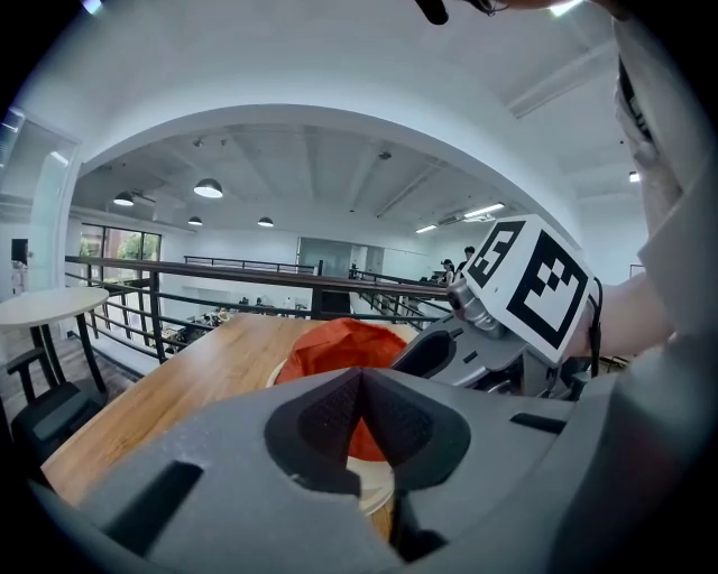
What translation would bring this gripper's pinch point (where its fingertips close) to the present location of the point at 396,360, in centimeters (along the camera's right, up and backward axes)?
(3.5, -3.2, -6.9)

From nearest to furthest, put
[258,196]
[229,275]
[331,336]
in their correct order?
[331,336] → [229,275] → [258,196]

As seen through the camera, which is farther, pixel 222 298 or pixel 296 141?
pixel 222 298

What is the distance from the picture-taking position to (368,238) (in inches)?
253.56

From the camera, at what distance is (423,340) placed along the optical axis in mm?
169

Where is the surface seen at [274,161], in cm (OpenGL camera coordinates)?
(-217.5, 319.6, -357.4)

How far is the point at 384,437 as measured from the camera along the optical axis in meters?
0.076

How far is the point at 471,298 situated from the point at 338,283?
0.960 m

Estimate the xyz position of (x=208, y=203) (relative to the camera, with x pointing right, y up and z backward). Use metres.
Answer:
(-5.908, 3.208, -4.996)

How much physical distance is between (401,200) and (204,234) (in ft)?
25.146

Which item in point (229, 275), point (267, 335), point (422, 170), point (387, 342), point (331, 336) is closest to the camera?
point (331, 336)

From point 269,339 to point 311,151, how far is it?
4297 millimetres

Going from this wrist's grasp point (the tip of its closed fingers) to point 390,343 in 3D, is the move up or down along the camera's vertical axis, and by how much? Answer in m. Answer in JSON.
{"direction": "down", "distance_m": 0.033}

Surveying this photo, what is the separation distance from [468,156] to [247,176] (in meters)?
5.574

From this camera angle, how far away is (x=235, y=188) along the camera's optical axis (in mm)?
4672

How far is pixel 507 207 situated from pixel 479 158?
13.032ft

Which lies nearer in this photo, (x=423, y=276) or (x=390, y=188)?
(x=390, y=188)

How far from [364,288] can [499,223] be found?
98.1 centimetres

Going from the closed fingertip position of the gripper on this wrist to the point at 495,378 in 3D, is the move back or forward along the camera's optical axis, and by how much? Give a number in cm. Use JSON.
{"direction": "back", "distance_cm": 2.0}

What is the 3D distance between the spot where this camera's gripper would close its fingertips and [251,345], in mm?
625

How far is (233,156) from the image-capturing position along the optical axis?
9.837 ft

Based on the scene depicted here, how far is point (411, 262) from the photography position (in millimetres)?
6432

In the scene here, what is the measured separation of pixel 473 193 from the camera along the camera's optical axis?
3656 mm

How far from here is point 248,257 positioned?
19.918 ft

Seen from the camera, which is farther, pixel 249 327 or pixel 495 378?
pixel 249 327

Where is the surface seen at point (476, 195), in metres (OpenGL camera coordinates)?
(3.180, 2.403, -3.713)

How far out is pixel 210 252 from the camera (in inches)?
220.69
